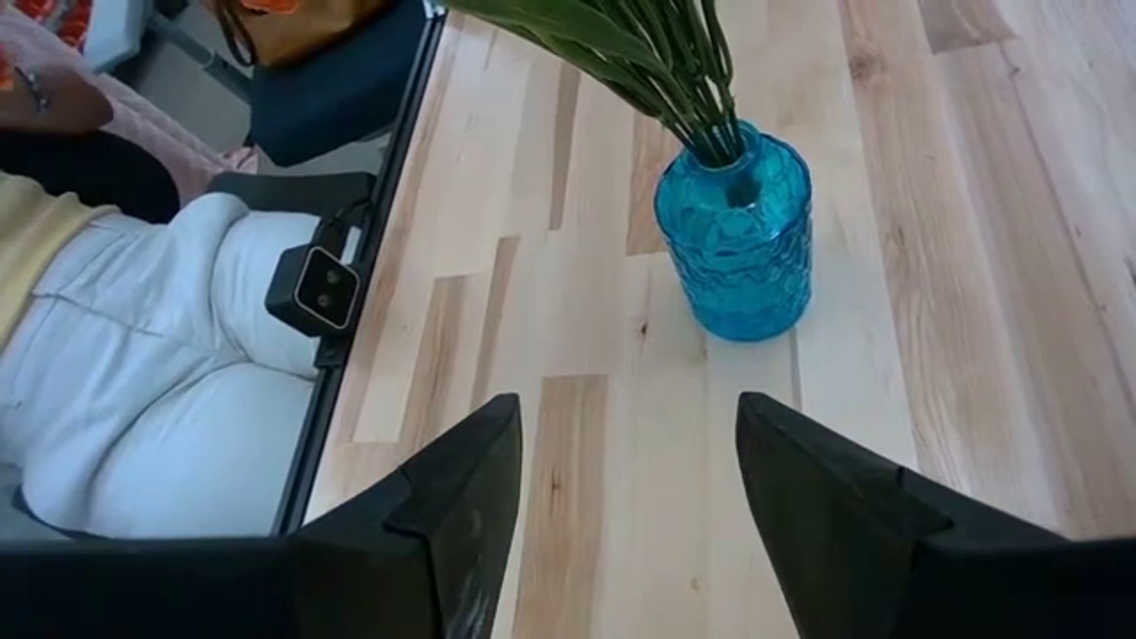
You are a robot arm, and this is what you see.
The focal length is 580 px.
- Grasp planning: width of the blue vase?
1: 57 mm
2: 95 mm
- 1
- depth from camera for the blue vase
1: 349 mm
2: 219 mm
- 2
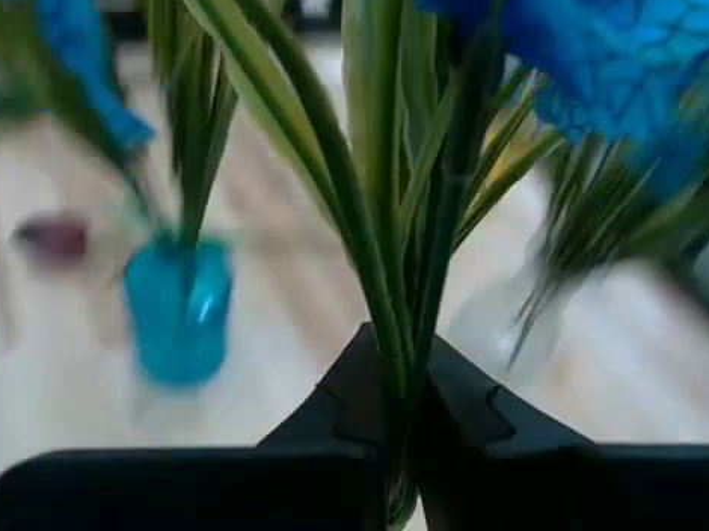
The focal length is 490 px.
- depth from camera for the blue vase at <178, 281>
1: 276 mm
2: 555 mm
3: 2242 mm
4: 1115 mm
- 1
